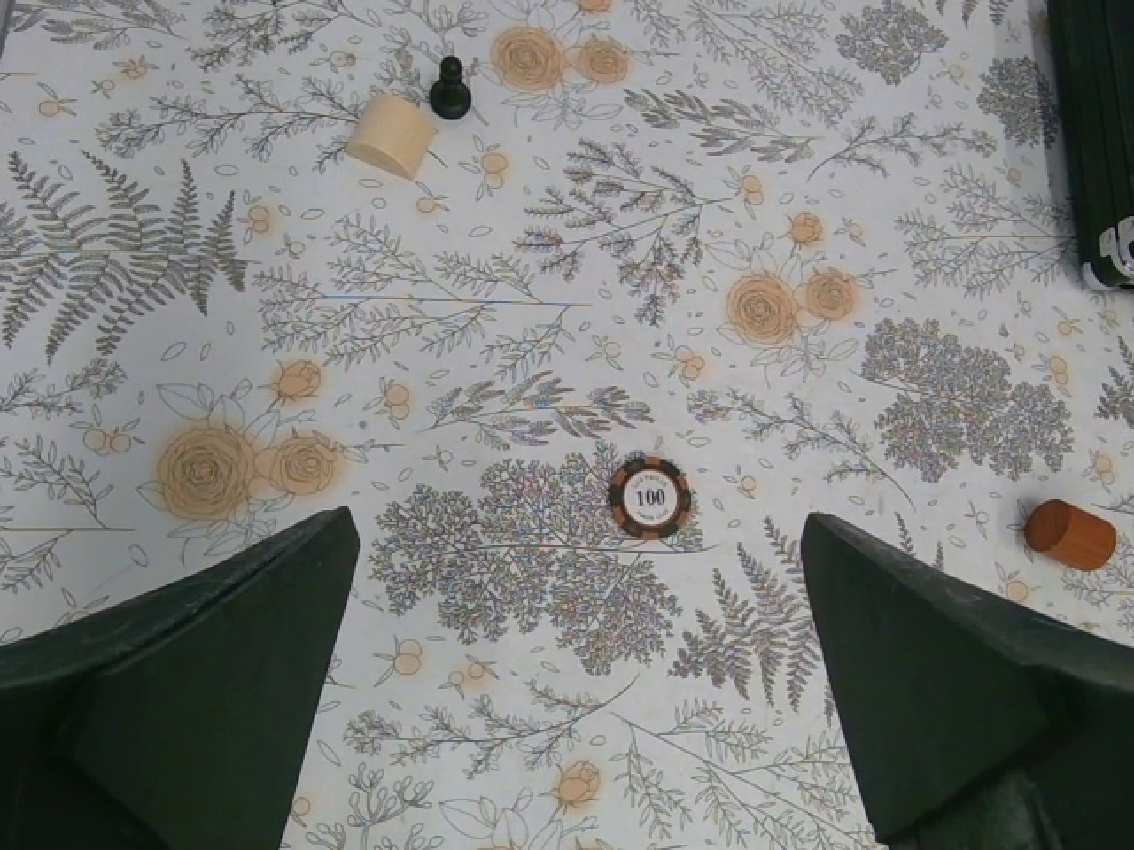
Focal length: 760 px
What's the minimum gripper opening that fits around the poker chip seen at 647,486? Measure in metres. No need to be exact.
0.04 m
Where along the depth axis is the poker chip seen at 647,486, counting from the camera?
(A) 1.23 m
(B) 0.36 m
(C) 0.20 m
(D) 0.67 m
B
